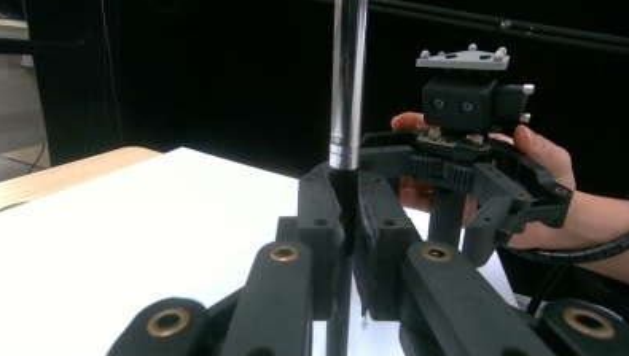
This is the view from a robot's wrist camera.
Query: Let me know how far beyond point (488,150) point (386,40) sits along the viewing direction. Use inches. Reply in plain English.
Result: by 33.4 inches
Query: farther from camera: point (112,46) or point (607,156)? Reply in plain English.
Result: Point (112,46) is the farther one.
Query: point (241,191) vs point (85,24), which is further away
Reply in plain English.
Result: Point (85,24) is further away.
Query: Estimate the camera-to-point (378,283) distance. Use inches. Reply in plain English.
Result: Around 3.1 inches.
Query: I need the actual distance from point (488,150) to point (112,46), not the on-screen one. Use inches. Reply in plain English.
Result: About 54.1 inches apart.
